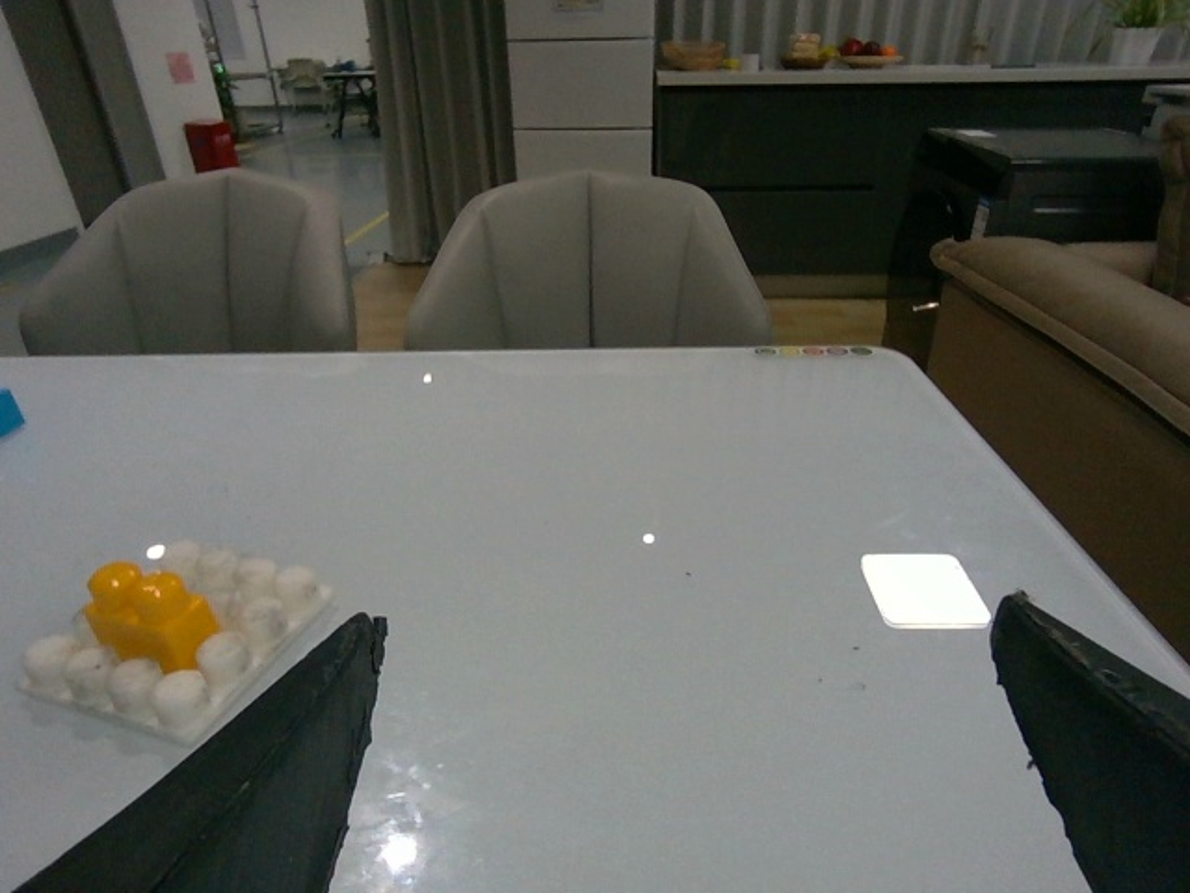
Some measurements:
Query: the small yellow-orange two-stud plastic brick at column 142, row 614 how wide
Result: 6.4 cm
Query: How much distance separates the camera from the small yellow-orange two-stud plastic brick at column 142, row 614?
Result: 39.4 cm
